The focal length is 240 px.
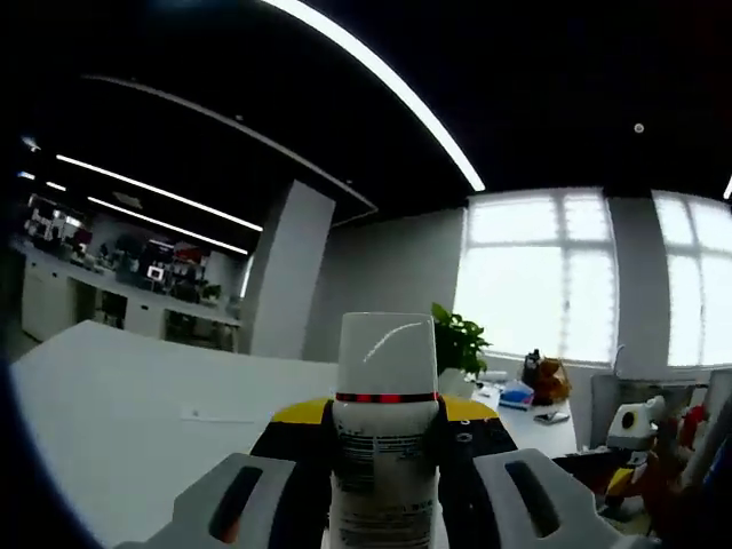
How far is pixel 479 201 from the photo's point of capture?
2451 millimetres

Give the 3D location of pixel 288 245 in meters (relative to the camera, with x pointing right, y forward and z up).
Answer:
(-1.087, 2.810, 0.517)

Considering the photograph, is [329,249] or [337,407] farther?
[329,249]

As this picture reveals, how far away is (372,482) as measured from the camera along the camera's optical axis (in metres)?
0.079

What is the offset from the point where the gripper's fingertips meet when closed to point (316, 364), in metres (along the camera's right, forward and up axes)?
(-0.268, 0.888, -0.290)

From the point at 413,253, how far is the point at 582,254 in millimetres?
1911

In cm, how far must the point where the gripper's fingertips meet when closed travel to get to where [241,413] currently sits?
42.7

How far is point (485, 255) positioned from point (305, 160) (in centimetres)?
215.8

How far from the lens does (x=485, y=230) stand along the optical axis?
7.702 ft

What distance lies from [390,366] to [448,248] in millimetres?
2637

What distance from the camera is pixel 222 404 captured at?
38.9 cm

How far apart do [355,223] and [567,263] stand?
114.71 inches

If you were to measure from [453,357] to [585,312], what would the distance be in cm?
163.2

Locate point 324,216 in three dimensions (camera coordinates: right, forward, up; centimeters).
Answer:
(-71.5, 312.0, 95.3)

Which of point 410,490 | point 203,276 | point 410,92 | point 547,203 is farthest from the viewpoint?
point 203,276

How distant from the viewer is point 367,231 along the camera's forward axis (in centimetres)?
340.7

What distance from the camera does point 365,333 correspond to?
4.01 inches

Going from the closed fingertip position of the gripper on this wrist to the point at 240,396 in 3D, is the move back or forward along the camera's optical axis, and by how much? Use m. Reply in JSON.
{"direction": "forward", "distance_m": 0.338}

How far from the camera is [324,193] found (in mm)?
3083

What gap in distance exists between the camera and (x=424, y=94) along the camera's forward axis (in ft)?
4.632

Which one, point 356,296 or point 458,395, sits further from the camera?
point 356,296

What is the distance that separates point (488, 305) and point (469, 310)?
21.2 centimetres

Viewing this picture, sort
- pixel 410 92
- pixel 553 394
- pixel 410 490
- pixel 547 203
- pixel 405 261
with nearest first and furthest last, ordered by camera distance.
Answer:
pixel 410 490
pixel 553 394
pixel 410 92
pixel 547 203
pixel 405 261

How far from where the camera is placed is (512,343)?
1916 millimetres

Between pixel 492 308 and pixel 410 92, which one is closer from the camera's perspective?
pixel 410 92

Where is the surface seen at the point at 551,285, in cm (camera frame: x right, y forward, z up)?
(157.5, 177.1, 1.8)

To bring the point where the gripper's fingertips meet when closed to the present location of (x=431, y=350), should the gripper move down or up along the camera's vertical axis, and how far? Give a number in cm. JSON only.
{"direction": "up", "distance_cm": 2.3}
